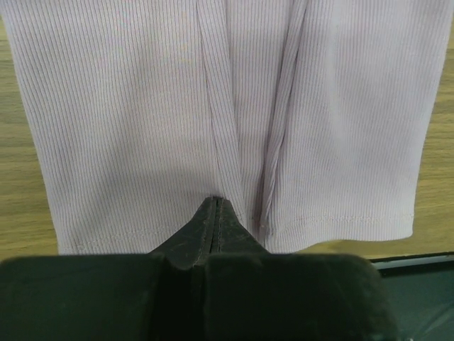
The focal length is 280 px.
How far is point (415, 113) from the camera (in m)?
0.148
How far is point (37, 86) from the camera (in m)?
0.119
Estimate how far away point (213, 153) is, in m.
0.143
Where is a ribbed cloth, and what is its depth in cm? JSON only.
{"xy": [287, 109], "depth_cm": 13.8}
